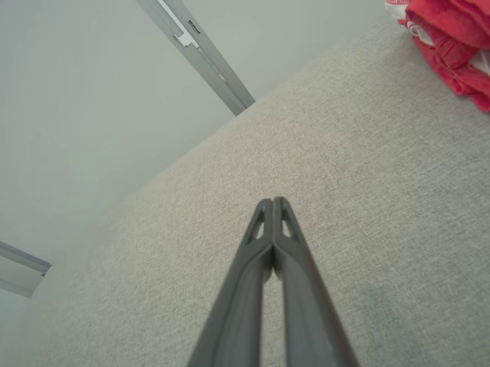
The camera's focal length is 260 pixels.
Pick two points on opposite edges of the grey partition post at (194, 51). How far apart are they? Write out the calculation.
Real size ≈ 7.6 cm
Edge pixels: (186, 59), (209, 39)
Apparent size = √((209 − 186)² + (59 − 39)²) = 30 px
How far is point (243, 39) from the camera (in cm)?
64.2
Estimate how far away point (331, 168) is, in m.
0.21
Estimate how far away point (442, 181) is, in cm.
15.7
